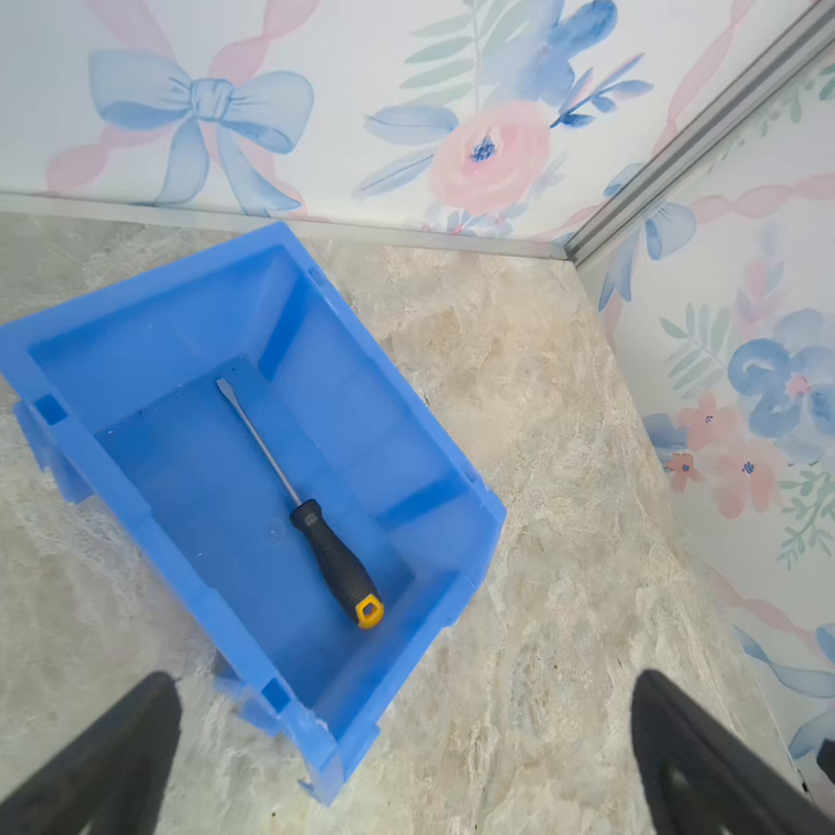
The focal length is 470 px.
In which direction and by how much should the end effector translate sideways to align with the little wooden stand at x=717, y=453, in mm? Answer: Can't see any little wooden stand
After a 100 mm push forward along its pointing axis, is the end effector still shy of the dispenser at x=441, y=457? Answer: Not in view
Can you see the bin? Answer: Yes
